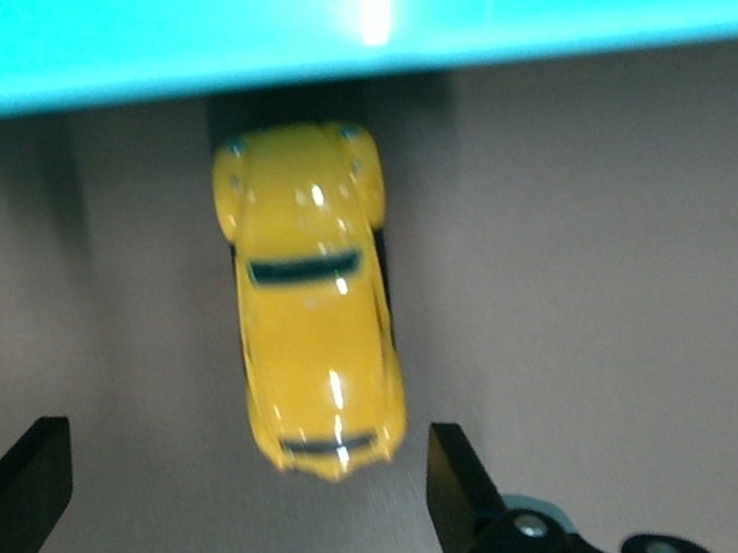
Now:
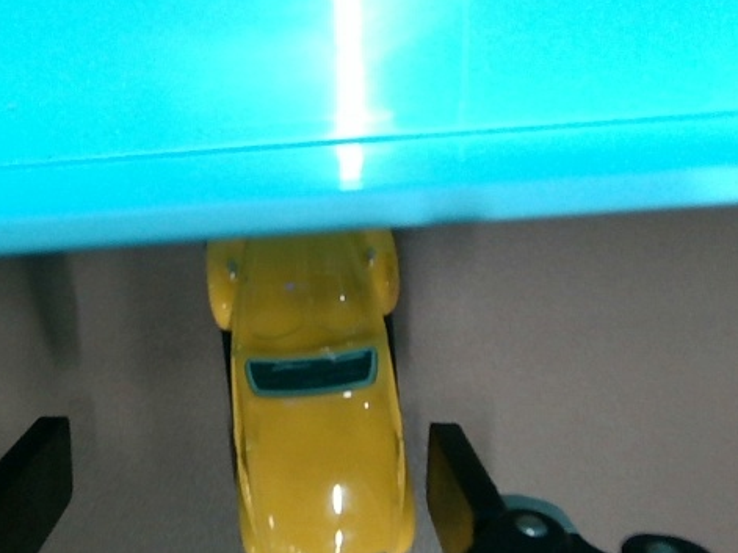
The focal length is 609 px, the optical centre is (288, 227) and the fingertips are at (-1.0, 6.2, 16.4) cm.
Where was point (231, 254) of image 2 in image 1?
[233, 170]
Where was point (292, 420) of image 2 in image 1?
[289, 310]
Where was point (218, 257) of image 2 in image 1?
[222, 174]
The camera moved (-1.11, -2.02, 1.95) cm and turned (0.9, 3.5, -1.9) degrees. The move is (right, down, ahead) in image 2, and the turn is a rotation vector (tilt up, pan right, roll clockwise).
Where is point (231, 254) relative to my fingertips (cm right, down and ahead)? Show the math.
Same point in image 1: (233, 170)
Lens distortion: small
Without the rotation = (233, 170) rotated by (-0.9, -3.5, 1.9) degrees = (197, 177)
Shift in y = 177 - 254 = -77 px
Pixels from centre = 177 - 227 = -50 px
Depth = (focal length * move down - pixels from centre * move ahead) / shift = (609 * (-2.02) - (-50) * 1.95) / (-77) = (-1230.18 - (-97.5)) / (-77) = -1132.68 / (-77) = 14.7 cm
Right of the camera = (x - centre x) * depth / focal length = (231 - 288) * 14.7 / 609 = -1.4 cm
Down from the camera = (y - centre y) * depth / focal length = (254 - 227) * 14.7 / 609 = 0.7 cm
From the fingertips = (right, down, depth) - fingertips = (-1.4, 0.7, 14.7) - (-1.0, 6.2, 16.4) = (-0.4, -5.5, -1.7) cm
Would closing now pinch that exact spot? no
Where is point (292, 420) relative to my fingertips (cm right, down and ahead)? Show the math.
Same point in image 1: (289, 310)
Lens distortion: small
Without the rotation = (289, 310) rotated by (-0.9, -3.5, 1.9) degrees = (249, 319)
Shift in y = 319 - 420 = -101 px
Pixels from centre = 319 - 227 = 92 px
Depth = (focal length * move down - pixels from centre * move ahead) / shift = (609 * (-2.02) - 92 * 1.95) / (-101) = (-1230.18 - 179.4) / (-101) = -1409.58 / (-101) = 14.0 cm
Right of the camera = (x - centre x) * depth / focal length = (292 - 288) * 14.0 / 609 = 0.1 cm
Down from the camera = (y - centre y) * depth / focal length = (420 - 227) * 14.0 / 609 = 4.4 cm
From the fingertips = (right, down, depth) - fingertips = (0.1, 4.4, 14.0) - (-1.0, 6.2, 16.4) = (1.1, -1.8, -2.4) cm
Would closing now pinch that exact spot? no
